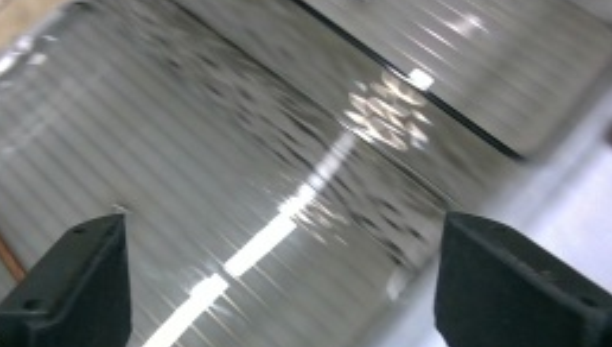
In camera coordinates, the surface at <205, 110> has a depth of 28 centimetres.
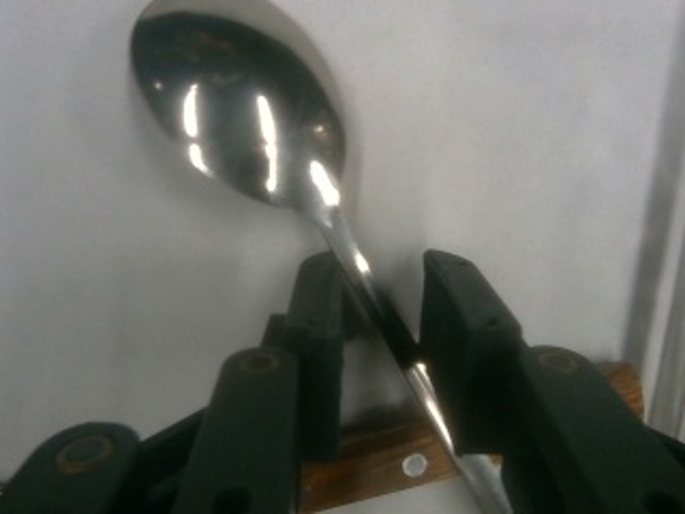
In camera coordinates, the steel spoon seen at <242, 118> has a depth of 8 centimetres.
